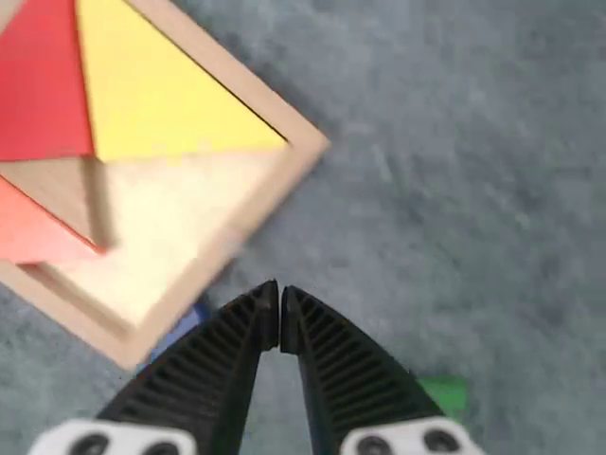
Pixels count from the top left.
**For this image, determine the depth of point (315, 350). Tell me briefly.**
From where the picture was taken, point (315, 350) is about 102 millimetres away.

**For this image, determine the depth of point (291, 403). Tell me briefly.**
From where the picture was taken, point (291, 403) is about 194 millimetres away.

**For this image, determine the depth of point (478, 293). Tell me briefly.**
From where the picture was taken, point (478, 293) is about 188 millimetres away.

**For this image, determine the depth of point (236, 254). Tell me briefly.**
From where the picture was taken, point (236, 254) is about 178 millimetres away.

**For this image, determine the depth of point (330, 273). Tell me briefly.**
From where the picture was taken, point (330, 273) is about 184 millimetres away.

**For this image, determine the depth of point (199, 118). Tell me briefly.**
From where the picture was taken, point (199, 118) is about 156 millimetres away.

